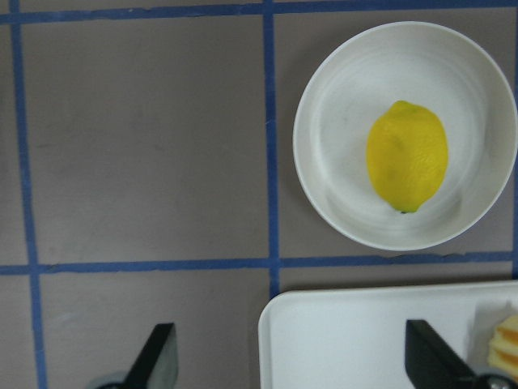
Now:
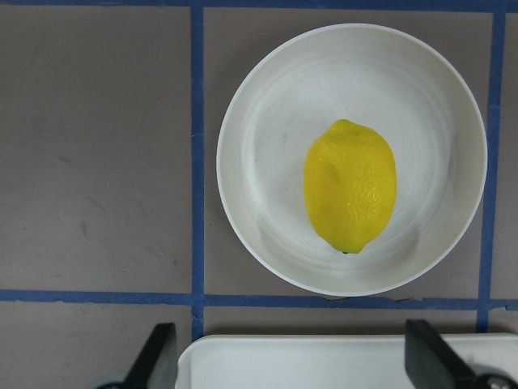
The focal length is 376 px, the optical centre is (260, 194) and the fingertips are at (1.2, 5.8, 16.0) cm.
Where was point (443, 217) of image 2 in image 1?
[482, 180]
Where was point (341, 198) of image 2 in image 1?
[405, 163]
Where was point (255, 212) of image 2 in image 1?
[322, 185]
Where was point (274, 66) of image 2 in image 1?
[337, 60]
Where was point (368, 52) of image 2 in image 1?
[415, 45]
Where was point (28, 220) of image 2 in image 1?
[130, 201]
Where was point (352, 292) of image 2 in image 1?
[408, 246]
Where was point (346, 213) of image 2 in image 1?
[409, 175]
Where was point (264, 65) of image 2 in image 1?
[331, 59]
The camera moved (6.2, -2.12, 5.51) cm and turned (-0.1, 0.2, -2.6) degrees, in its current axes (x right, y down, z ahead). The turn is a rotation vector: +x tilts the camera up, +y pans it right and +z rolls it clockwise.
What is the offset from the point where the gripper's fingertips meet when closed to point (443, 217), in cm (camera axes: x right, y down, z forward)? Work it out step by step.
Match in image 1: (482, 180)
Lens distortion: small
Corrected for the turn = (482, 180) rotated by (0.1, -0.2, 2.6) degrees = (481, 189)
Parallax in x = 481 - 443 = 38 px
Pixels from centre = 481 - 260 = 221 px
Depth = (focal length · move right - pixels from centre · move ahead) / parallax = (376 · 6.2 - 221 · 5.51) / 38 = (2331.2 - 1217.71) / 38 = 1113.49 / 38 = 29.3 cm
Right of the camera = (x - centre x) · depth / focal length = (443 - 260) · 29.3 / 376 = 14.3 cm
Down from the camera = (y - centre y) · depth / focal length = (217 - 194) · 29.3 / 376 = 1.8 cm
Offset = (right, down, depth) - fingertips = (14.3, 1.8, 29.3) - (1.2, 5.8, 16.0) = (13.1, -4.0, 13.3) cm
Would the fingertips close on that exact spot? no
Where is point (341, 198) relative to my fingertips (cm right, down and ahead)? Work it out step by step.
Match in image 1: (405, 163)
Lens distortion: small
Corrected for the turn = (405, 163) rotated by (0.1, -0.2, 2.6) degrees = (405, 169)
Parallax in x = 405 - 341 = 64 px
Pixels from centre = 405 - 260 = 145 px
Depth = (focal length · move right - pixels from centre · move ahead) / parallax = (376 · 6.2 - 145 · 5.51) / 64 = (2331.2 - 798.95) / 64 = 1532.25 / 64 = 23.9 cm
Right of the camera = (x - centre x) · depth / focal length = (341 - 260) · 23.9 / 376 = 5.1 cm
Down from the camera = (y - centre y) · depth / focal length = (198 - 194) · 23.9 / 376 = 0.3 cm
Offset = (right, down, depth) - fingertips = (5.1, 0.3, 23.9) - (1.2, 5.8, 16.0) = (3.9, -5.5, 7.9) cm
Would the fingertips close on that exact spot? no
